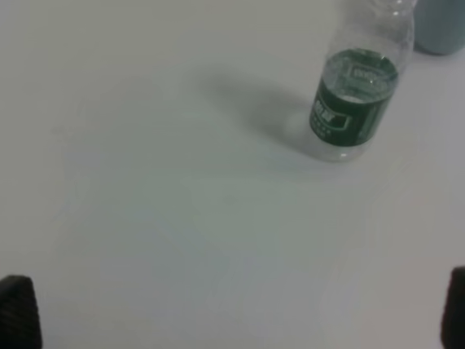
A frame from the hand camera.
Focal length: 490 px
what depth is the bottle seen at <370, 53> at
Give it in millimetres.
Approximately 331 mm.
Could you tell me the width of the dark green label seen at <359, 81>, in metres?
It measures about 0.050 m.
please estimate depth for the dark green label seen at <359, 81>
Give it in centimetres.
That's 34.3 cm.
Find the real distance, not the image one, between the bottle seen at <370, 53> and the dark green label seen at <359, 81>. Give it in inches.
approx 0.8 in
